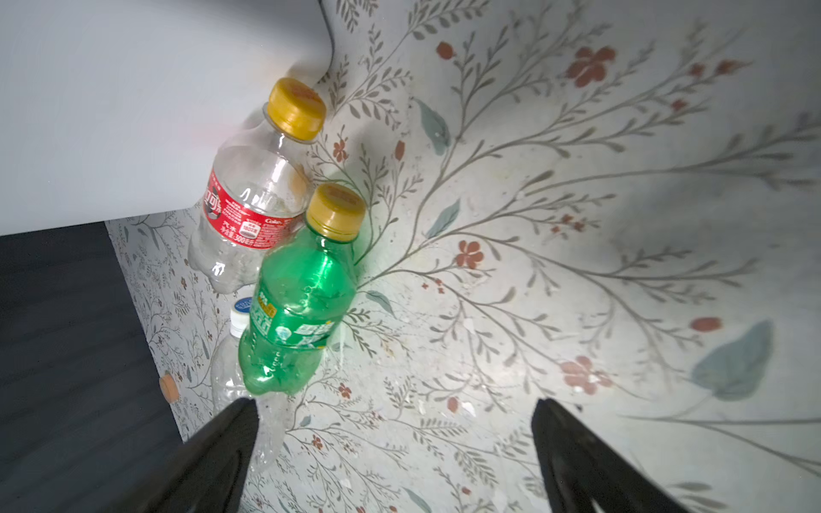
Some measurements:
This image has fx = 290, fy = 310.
Question: Reading the camera's view from left to right, is the gripper reached after the green bottle at (306, 287)?
Answer: Yes.

Question: Ranking the objects by how close they appear to the image's bottom edge, closest first, does the teal label at (280, 326) rank above the red label at (249, 228)?
Answer: Yes.

